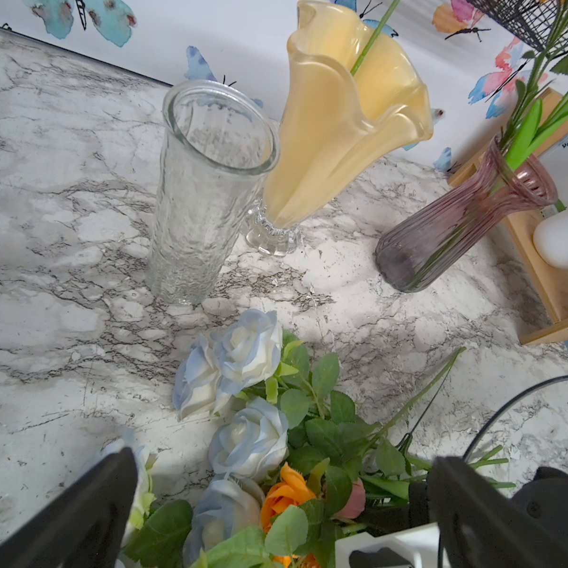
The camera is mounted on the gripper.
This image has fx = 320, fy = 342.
Work out how far left or right the white-blue roses near <249, 348> is from the claw. Measure in centimeters.
left 2.6

In the approach direction, what's the distance between the fingertips and the white-blue roses near <249, 348>? Measure in centimeters. Digits only.
14.9

